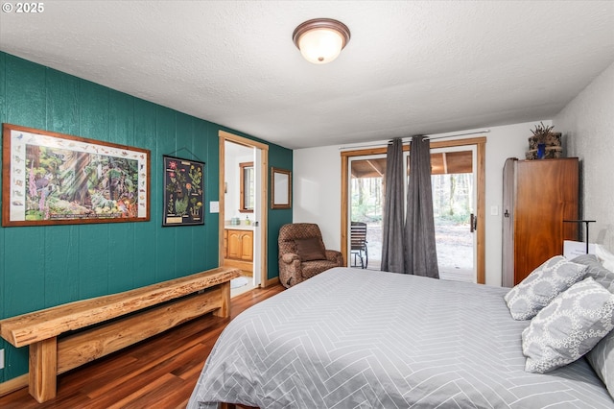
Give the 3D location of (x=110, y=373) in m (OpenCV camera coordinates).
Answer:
(-1.55, 1.34, 2.21)

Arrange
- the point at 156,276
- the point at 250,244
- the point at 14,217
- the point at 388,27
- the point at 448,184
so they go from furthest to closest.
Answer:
1. the point at 250,244
2. the point at 448,184
3. the point at 156,276
4. the point at 14,217
5. the point at 388,27

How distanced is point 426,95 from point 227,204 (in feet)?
15.2

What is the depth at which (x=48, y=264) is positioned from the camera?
2197mm

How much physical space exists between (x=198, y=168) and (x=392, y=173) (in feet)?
9.33

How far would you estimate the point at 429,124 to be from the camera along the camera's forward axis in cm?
367

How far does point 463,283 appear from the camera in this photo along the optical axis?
246 centimetres

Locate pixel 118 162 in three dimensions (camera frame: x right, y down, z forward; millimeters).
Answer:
(-1781, -394, 2637)

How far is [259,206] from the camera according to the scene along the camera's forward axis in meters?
4.59

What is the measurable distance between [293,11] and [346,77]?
0.88m

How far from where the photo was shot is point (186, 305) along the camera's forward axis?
9.77 ft

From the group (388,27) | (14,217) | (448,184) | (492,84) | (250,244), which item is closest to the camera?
(388,27)

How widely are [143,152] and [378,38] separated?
2.42 meters

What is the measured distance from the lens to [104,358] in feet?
7.98

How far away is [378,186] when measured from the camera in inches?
185

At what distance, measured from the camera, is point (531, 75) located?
2.29m

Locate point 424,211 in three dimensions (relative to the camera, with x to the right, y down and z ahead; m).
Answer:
(1.73, 0.11, 4.11)

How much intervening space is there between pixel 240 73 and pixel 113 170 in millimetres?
1502

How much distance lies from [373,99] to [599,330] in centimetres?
235

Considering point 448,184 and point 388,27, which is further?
point 448,184

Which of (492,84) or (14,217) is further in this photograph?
(492,84)

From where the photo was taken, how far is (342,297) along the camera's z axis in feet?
6.79
